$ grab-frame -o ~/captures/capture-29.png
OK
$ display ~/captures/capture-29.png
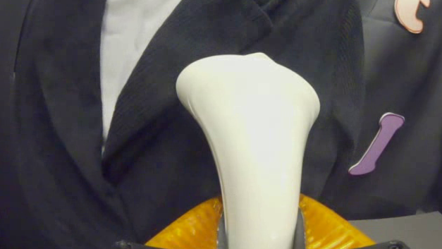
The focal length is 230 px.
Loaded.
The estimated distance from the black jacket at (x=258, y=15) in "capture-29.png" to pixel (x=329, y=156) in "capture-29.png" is 150 millimetres.
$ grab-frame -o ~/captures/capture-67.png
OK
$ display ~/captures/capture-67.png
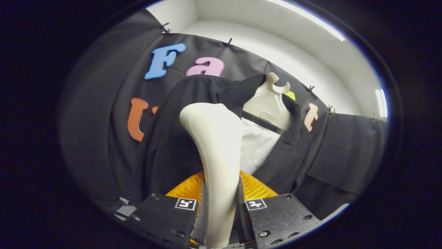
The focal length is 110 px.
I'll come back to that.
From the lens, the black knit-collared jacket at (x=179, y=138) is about 177 millimetres away.
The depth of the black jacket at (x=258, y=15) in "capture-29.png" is 158 millimetres.
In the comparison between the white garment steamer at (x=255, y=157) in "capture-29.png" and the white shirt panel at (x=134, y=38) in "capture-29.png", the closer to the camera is the white garment steamer.
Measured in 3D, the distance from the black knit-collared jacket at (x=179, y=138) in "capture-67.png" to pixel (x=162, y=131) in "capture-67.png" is 38 millimetres.
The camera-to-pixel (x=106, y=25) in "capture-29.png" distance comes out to 178 millimetres.
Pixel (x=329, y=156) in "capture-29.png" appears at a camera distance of 187 millimetres.
